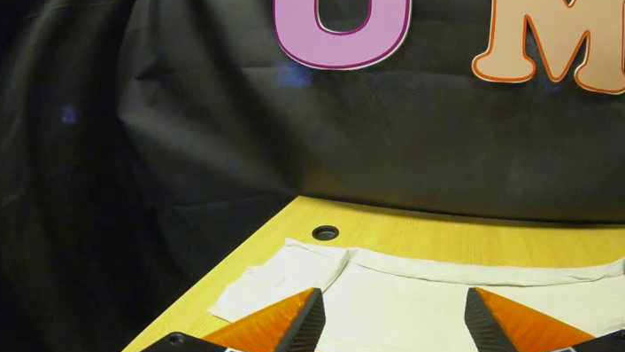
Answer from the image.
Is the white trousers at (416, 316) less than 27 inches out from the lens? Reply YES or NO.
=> YES
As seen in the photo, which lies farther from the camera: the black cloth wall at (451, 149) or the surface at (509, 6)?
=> black cloth wall at (451, 149)
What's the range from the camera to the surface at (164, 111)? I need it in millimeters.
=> 593
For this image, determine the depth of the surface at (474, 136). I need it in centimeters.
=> 42
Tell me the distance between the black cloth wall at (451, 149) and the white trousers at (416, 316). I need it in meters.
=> 0.32
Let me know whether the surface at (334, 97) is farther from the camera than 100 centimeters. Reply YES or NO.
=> NO
